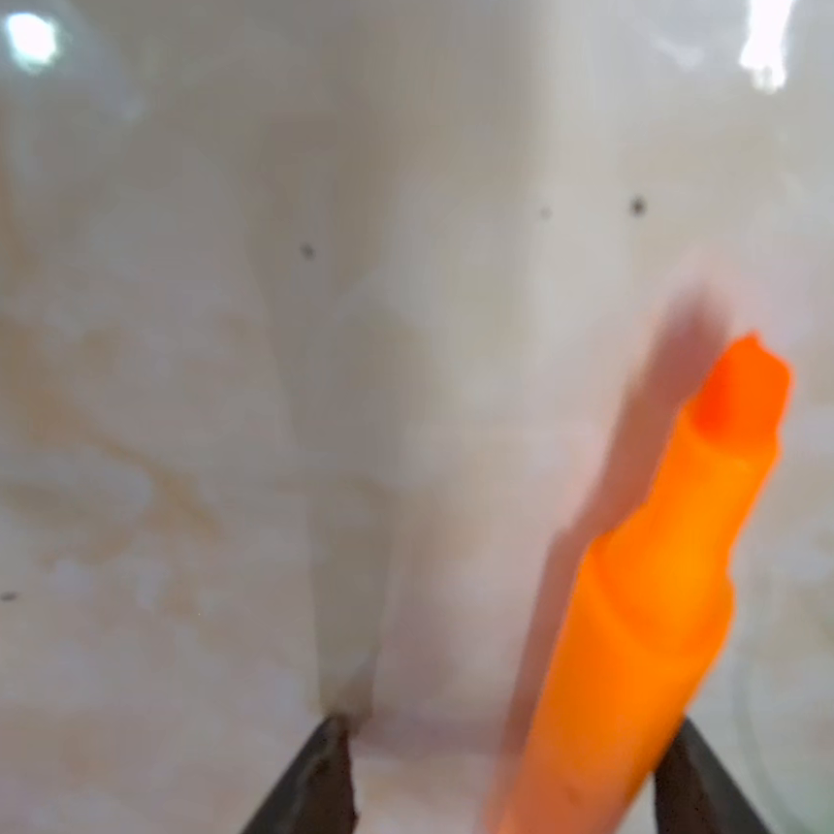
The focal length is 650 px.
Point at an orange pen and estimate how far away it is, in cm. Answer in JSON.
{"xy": [565, 783], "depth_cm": 7.5}
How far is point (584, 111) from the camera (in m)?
0.04
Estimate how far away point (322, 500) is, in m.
0.06
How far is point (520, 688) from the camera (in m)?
0.08
